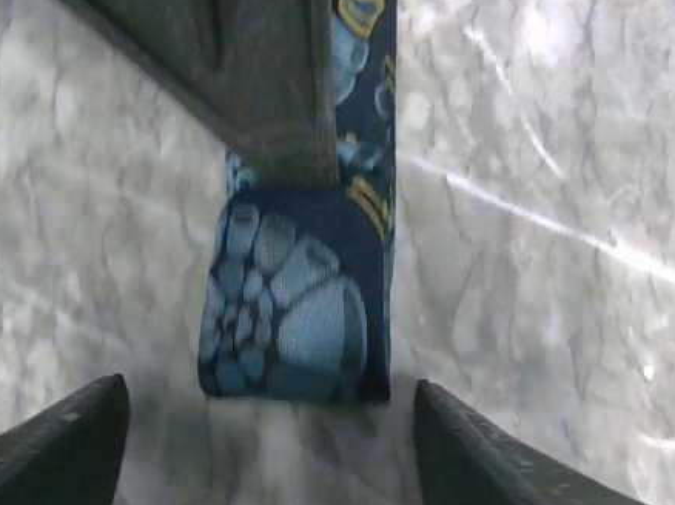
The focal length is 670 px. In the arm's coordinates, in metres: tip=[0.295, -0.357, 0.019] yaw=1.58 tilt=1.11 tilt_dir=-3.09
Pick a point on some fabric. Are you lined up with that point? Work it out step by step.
Fabric: at (301, 271)
Spot straight below the gripper: (270, 396)
Offset right in the picture ≈ 0.009 m
Offset up in the picture ≈ 0.020 m
Picture right, in the arm's axes = (cos(yaw), sin(yaw)) = (cos(1.58), sin(1.58)) = (-0.009, 1.000)
Picture up, in the arm's axes = (-sin(yaw), cos(yaw)) = (-1.000, -0.009)
Move = offset right * picture right + offset up * picture up = 0.009 * (-0.009, 1.000) + 0.020 * (-1.000, -0.009) = (-0.020, 0.009) m
Goal = tip + move = (0.295, -0.357) + (-0.020, 0.009) = (0.275, -0.348) m
Length of the move = sqrt((-0.020)^2 + 0.009^2) = 0.022 m
Lined up (within 0.02 m)? 0.022 >= 0.02, so no
